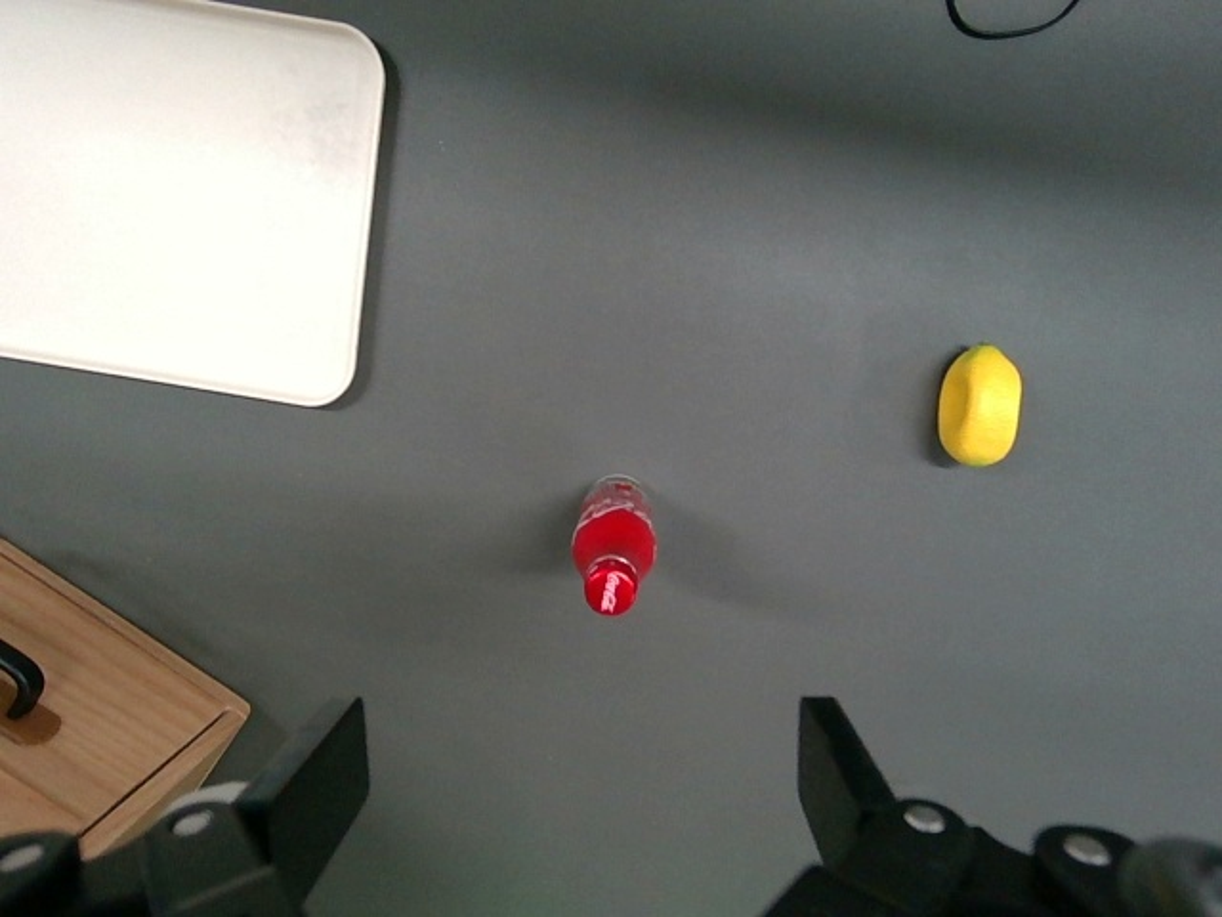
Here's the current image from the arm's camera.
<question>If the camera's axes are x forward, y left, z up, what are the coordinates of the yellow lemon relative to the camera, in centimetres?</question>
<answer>(50.2, -24.7, 3.6)</answer>
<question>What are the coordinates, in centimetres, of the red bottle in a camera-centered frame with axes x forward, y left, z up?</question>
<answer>(40.9, 0.2, -5.0)</answer>
